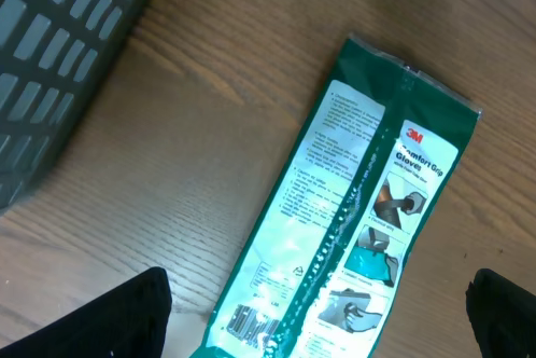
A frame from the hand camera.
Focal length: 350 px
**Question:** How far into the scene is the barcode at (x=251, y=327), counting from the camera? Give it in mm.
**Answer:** Around 280 millimeters.

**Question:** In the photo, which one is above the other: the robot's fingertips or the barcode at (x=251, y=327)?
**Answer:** In the photo, the robot's fingertips are above the barcode at (x=251, y=327).

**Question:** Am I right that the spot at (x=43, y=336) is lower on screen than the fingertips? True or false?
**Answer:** True.

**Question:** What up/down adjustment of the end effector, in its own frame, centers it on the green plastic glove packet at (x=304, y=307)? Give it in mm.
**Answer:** Nudge it 155 millimeters down.

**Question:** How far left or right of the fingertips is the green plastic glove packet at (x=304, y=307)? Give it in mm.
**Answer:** Should be 10 millimeters left.

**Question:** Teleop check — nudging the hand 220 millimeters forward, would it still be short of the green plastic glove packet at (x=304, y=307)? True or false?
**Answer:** False.

